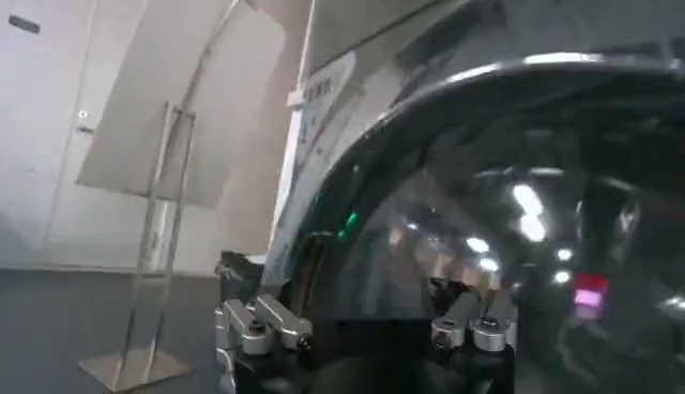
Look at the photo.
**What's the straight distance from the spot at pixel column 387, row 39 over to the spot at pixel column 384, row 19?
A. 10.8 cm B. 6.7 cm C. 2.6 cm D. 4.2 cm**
C

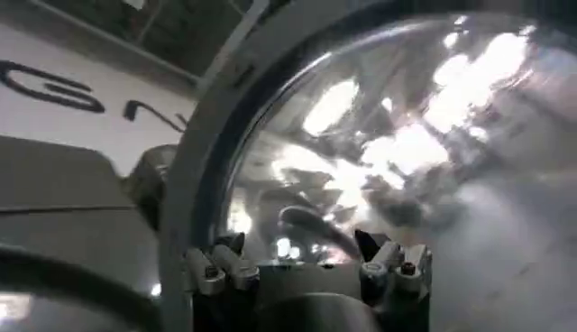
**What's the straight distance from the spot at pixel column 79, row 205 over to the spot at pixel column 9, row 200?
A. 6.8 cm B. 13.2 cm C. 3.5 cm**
A

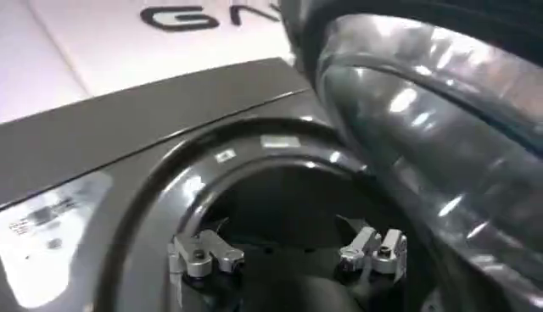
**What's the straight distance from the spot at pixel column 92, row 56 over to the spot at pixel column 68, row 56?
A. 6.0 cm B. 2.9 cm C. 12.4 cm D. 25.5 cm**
C

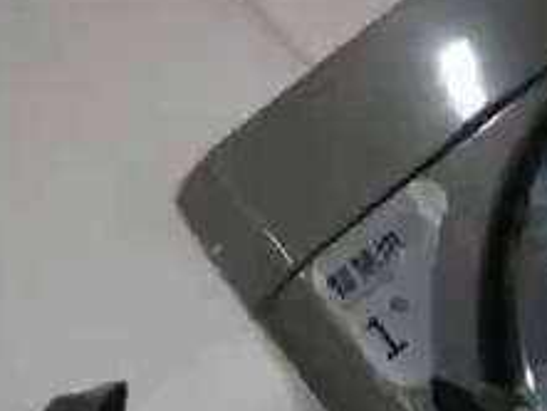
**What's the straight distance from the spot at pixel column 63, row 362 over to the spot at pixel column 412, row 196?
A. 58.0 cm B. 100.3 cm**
B

